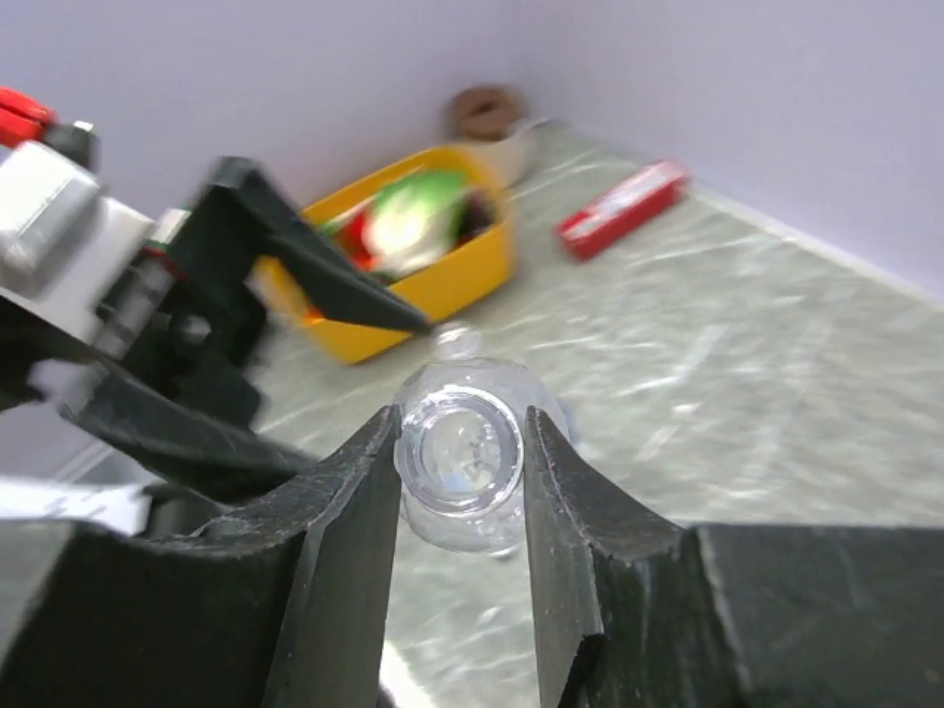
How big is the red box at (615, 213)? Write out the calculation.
True span ≈ 19.9 cm
Opposite edges: (566, 245), (685, 169)
Span in the image = sqrt((685 - 566)^2 + (245 - 169)^2) = 141 px
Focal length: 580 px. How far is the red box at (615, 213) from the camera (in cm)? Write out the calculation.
Depth = focal length * true span / span in the image = 580 * 19.9 / 141 = 81.9 cm
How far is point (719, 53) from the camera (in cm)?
66.9
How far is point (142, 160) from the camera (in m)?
0.643
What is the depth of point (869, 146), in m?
0.608
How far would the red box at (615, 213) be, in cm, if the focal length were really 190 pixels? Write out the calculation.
Depth = focal length * true span / span in the image = 190 * 19.9 / 141 = 26.8 cm
